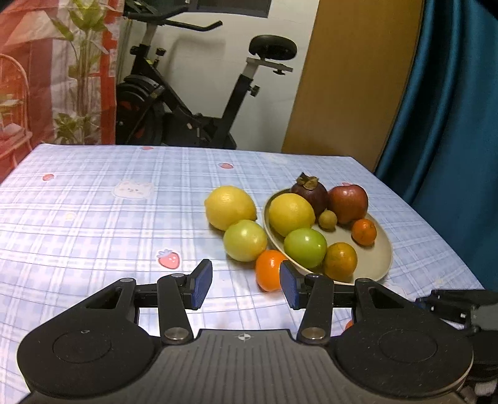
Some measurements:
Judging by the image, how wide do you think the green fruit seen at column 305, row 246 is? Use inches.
1.8 in.
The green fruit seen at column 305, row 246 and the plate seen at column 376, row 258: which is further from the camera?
The plate.
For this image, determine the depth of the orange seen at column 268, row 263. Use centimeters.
22.6 cm.
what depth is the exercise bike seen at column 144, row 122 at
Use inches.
43.2 in.
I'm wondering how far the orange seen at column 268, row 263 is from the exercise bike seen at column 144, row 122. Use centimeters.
116.3 cm.
